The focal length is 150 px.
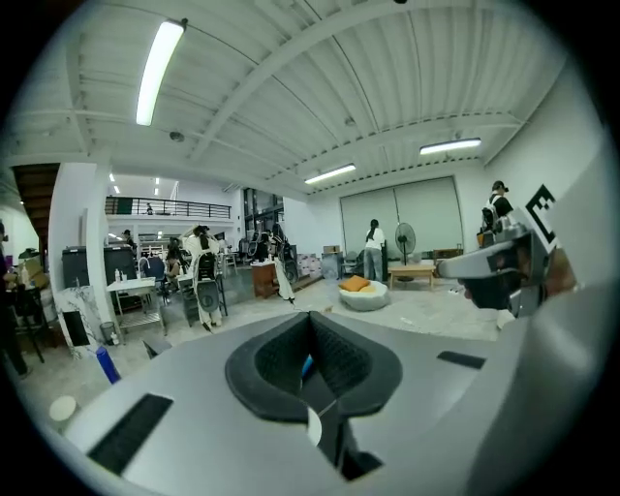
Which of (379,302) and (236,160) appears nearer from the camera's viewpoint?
(379,302)

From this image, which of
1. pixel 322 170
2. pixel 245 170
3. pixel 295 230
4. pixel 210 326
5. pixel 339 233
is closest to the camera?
pixel 210 326

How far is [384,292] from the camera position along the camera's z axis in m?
2.202

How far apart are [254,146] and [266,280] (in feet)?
8.905

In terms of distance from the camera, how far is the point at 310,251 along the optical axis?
527.2 cm

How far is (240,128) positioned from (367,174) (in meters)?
3.410

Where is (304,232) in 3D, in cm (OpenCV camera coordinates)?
(-14.4, -39.2, 538.7)

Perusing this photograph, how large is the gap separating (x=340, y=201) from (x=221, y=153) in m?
3.725

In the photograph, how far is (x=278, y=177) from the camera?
350.6cm

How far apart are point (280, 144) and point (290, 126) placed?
1.572 feet

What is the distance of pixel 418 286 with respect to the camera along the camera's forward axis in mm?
2677

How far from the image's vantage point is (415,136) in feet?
5.702

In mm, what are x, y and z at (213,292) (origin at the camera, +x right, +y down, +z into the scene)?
(-1419, 729, 1902)

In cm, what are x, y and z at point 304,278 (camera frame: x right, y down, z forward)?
(-11.2, 101.5, 414.4)

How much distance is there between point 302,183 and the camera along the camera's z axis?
412.7 centimetres

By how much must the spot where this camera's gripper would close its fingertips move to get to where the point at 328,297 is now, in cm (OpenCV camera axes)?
(40.3, 104.8, 271.9)

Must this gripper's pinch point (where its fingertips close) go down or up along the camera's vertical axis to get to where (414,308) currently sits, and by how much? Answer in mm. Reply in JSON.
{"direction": "down", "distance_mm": 941}

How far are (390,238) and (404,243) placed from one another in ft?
2.100

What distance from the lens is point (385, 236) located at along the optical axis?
13.283 feet

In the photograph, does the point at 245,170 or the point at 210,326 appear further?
the point at 245,170

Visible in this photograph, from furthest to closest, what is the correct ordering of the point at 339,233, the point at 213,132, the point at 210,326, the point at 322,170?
the point at 339,233, the point at 322,170, the point at 210,326, the point at 213,132

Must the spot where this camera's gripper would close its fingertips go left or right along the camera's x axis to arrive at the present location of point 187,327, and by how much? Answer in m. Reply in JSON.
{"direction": "left", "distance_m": 1.863}

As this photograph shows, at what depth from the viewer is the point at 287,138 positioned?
210.4 cm

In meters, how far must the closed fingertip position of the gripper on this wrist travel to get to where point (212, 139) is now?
2.458

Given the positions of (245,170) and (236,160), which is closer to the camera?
(236,160)

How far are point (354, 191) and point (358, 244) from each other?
169.8 cm

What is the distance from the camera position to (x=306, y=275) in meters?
4.331
